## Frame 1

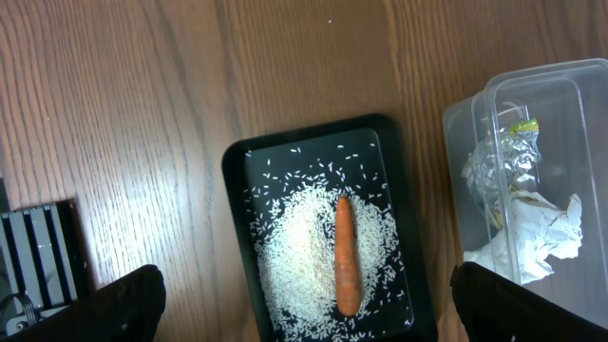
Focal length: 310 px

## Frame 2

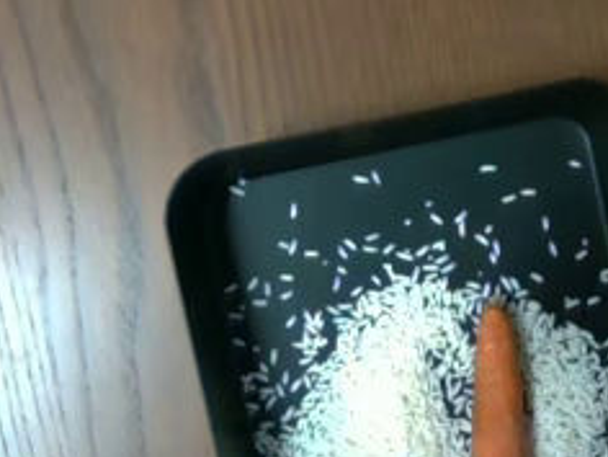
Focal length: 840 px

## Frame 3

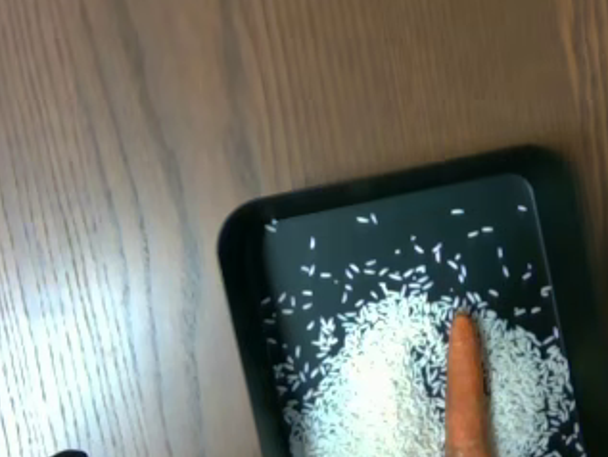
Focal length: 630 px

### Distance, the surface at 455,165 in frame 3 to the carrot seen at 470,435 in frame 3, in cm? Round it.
~15 cm

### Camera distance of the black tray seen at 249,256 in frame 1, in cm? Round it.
~35 cm

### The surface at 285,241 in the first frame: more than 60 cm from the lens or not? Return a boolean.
False

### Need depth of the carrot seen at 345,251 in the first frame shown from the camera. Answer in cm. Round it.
~35 cm

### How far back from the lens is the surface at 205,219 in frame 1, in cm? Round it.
~35 cm

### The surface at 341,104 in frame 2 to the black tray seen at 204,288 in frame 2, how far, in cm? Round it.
~10 cm

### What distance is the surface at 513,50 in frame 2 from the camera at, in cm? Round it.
~36 cm

